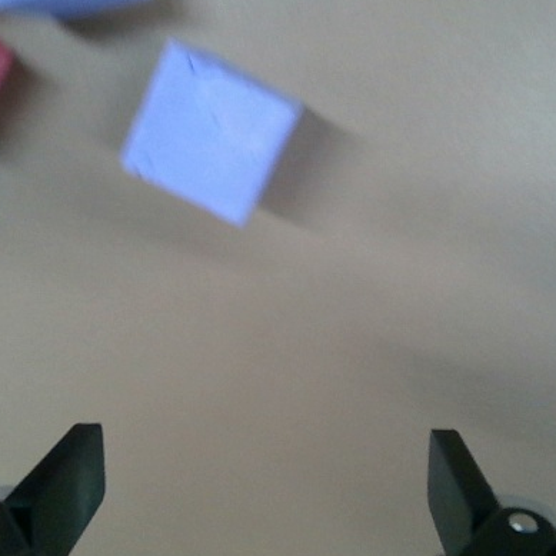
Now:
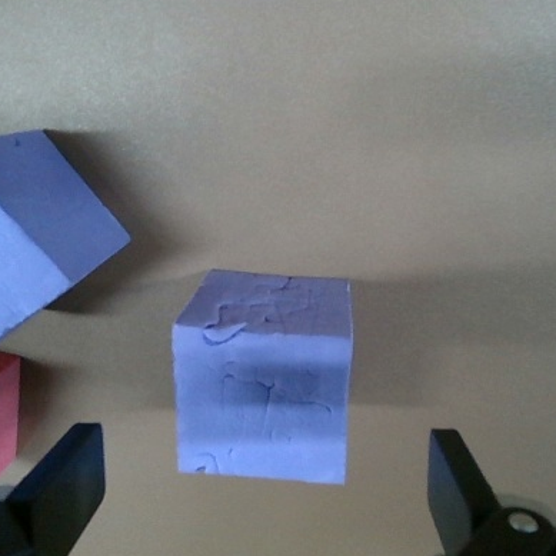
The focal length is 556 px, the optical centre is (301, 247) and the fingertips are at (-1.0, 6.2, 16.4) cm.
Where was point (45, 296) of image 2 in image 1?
out of view
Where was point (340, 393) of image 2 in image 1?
[267, 150]
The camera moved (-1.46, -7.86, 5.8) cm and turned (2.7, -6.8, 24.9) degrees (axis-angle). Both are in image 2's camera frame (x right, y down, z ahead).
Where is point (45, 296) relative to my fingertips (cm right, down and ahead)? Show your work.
Match in image 1: out of view, so can't triangulate
Depth ≈ 19.0 cm
Right of the camera = (x - centre x) * depth / focal length = (45 - 301) * 19.0 / 556 = -8.7 cm
Down from the camera = (y - centre y) * depth / focal length = (296 - 247) * 19.0 / 556 = 1.7 cm
From the fingertips = (right, down, depth) - fingertips = (-8.7, 1.7, 19.0) - (-1.0, 6.2, 16.4) = (-7.7, -4.5, 2.6) cm
Between the fingers? no
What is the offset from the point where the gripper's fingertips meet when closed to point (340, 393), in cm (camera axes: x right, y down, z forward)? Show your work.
Match in image 1: (267, 150)
Lens distortion: small
Without the rotation = (267, 150) rotated by (-2.7, 6.8, -24.9) degrees = (299, 185)
Disparity in y = 185 - 393 = -208 px
Pixels from centre = 185 - 247 = -62 px
Depth = (focal length * move down - pixels from centre * move ahead) / disparity = (556 * (-7.86) - (-62) * 5.8) / (-208) = (-4370.16 - (-359.6)) / (-208) = -4010.56 / (-208) = 19.3 cm
Right of the camera = (x - centre x) * depth / focal length = (340 - 301) * 19.3 / 556 = 1.4 cm
Down from the camera = (y - centre y) * depth / focal length = (393 - 247) * 19.3 / 556 = 5.1 cm
From the fingertips = (right, down, depth) - fingertips = (1.4, 5.1, 19.3) - (-1.0, 6.2, 16.4) = (2.4, -1.1, 2.9) cm
Between the fingers? no
